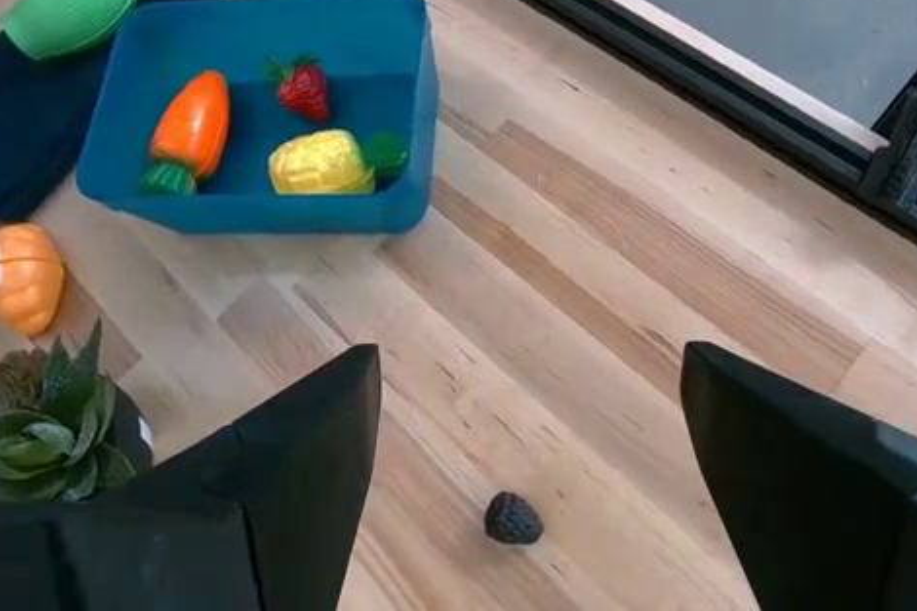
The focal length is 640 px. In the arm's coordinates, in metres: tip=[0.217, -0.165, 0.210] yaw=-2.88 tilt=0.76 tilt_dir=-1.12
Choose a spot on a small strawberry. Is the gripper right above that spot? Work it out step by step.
Small strawberry: pixel (303, 81)
Going straight down, the gripper lands at: (580, 462)
Error right in the picture: about -0.149 m
Error up in the picture: about 0.215 m
Picture right, in the arm's axes = (cos(yaw), sin(yaw)) = (cos(-2.88), sin(-2.88)) = (-0.966, -0.259)
Picture up, in the arm's axes = (-sin(yaw), cos(yaw)) = (0.259, -0.966)
Move = error right * picture right + error up * picture up = -0.149 * (-0.966, -0.259) + 0.215 * (0.259, -0.966) = (0.200, -0.169) m
Goal = tip + move = (0.217, -0.165) + (0.200, -0.169) = (0.417, -0.334) m
Length of the move = sqrt(0.200^2 + (-0.169)^2) = 0.262 m
Lined up (within 0.02 m)? 0.262 >= 0.02, so no
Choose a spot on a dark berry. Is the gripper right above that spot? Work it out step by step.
Dark berry: pixel (512, 520)
Going straight down, the gripper lands at: (580, 462)
Error right in the picture: about -0.032 m
Error up in the picture: about -0.027 m
Picture right, in the arm's axes = (cos(yaw), sin(yaw)) = (cos(-2.88), sin(-2.88)) = (-0.966, -0.259)
Picture up, in the arm's axes = (-sin(yaw), cos(yaw)) = (0.259, -0.966)
Move = error right * picture right + error up * picture up = -0.032 * (-0.966, -0.259) + (-0.027) * (0.259, -0.966) = (0.024, 0.034) m
Goal = tip + move = (0.217, -0.165) + (0.024, 0.034) = (0.241, -0.131) m
Length of the move = sqrt(0.024^2 + 0.034^2) = 0.042 m
Lined up (within 0.02 m)? 0.042 >= 0.02, so no
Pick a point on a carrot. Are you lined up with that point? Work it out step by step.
Carrot: pixel (190, 133)
Going straight down, the gripper lands at: (580, 462)
Error right in the picture: about -0.216 m
Error up in the picture: about 0.184 m
Picture right, in the arm's axes = (cos(yaw), sin(yaw)) = (cos(-2.88), sin(-2.88)) = (-0.966, -0.259)
Picture up, in the arm's axes = (-sin(yaw), cos(yaw)) = (0.259, -0.966)
Move = error right * picture right + error up * picture up = -0.216 * (-0.966, -0.259) + 0.184 * (0.259, -0.966) = (0.256, -0.122) m
Goal = tip + move = (0.217, -0.165) + (0.256, -0.122) = (0.473, -0.287) m
Length of the move = sqrt(0.256^2 + (-0.122)^2) = 0.284 m
Lined up (within 0.02 m)? 0.284 >= 0.02, so no
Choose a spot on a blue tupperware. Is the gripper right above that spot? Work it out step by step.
Blue tupperware: pixel (356, 26)
Going straight down, the gripper lands at: (580, 462)
Error right in the picture: about -0.113 m
Error up in the picture: about 0.239 m
Picture right, in the arm's axes = (cos(yaw), sin(yaw)) = (cos(-2.88), sin(-2.88)) = (-0.966, -0.259)
Picture up, in the arm's axes = (-sin(yaw), cos(yaw)) = (0.259, -0.966)
Move = error right * picture right + error up * picture up = -0.113 * (-0.966, -0.259) + 0.239 * (0.259, -0.966) = (0.171, -0.202) m
Goal = tip + move = (0.217, -0.165) + (0.171, -0.202) = (0.388, -0.367) m
Length of the move = sqrt(0.171^2 + (-0.202)^2) = 0.265 m
Lined up (within 0.02 m)? 0.265 >= 0.02, so no
